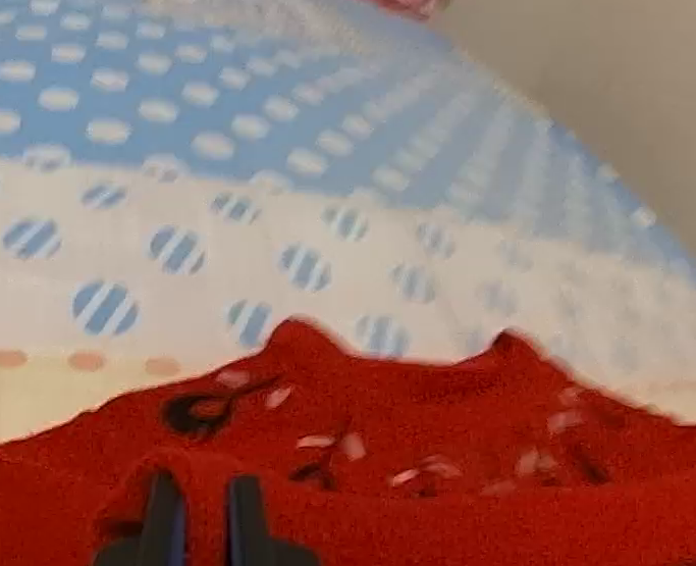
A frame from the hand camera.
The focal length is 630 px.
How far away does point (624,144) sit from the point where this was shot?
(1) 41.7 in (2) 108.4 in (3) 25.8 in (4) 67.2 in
4

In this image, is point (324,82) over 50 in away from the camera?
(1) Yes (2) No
2

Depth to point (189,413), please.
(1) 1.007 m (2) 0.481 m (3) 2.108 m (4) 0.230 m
4

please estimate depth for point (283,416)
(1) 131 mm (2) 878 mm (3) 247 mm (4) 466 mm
3

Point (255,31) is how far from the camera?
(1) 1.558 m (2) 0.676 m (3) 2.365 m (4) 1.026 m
2

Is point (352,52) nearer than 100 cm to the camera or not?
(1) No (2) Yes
2

